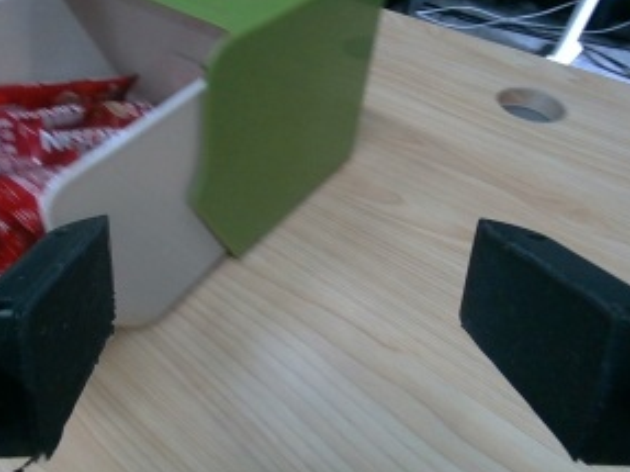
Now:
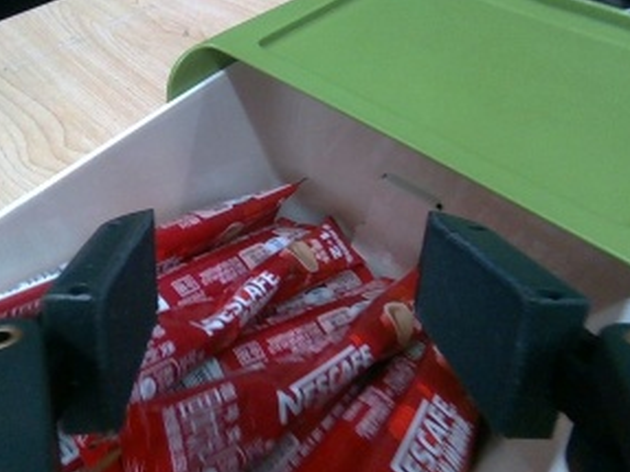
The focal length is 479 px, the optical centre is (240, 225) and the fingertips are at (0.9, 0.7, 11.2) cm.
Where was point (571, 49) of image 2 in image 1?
out of view
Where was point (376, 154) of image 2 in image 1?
[165, 37]
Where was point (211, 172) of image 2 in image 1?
[54, 56]
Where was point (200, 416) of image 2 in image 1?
out of view
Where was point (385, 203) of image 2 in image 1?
[176, 75]
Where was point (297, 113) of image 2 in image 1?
[114, 13]
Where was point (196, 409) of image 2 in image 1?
out of view
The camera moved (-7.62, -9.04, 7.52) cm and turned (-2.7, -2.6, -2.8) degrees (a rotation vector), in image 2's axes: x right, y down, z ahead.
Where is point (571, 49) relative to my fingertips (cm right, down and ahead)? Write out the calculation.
Same point in image 1: out of view, so can't triangulate
Estimated depth: about 16.3 cm
Right of the camera: about 11.4 cm
Down from the camera: about -6.1 cm
From the fingertips = (right, down, depth) - fingertips = (11.4, -6.1, 16.3) - (0.9, 0.7, 11.2) = (10.5, -6.8, 5.1) cm
Would the fingertips close on that exact spot? no
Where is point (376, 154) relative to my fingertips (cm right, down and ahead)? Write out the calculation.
Same point in image 1: (165, 37)
Lens distortion: small
With the camera's turn undone = (165, 37) rotated by (2.7, 2.6, 2.8) degrees = (196, 9)
Disparity in x = 196 - 376 = -180 px
Pixels from centre = 196 - 240 = -44 px
Depth = (focal length * move right - pixels from centre * move ahead) / disparity = (479 * (-7.62) - (-44) * 7.52) / (-180) = (-3649.98 - (-330.88)) / (-180) = -3319.1 / (-180) = 18.4 cm
Right of the camera = (x - centre x) * depth / focal length = (376 - 240) * 18.4 / 479 = 5.2 cm
Down from the camera = (y - centre y) * depth / focal length = (154 - 225) * 18.4 / 479 = -2.7 cm
From the fingertips = (right, down, depth) - fingertips = (5.2, -2.7, 18.4) - (0.9, 0.7, 11.2) = (4.3, -3.4, 7.2) cm
Would the fingertips close on that exact spot? no
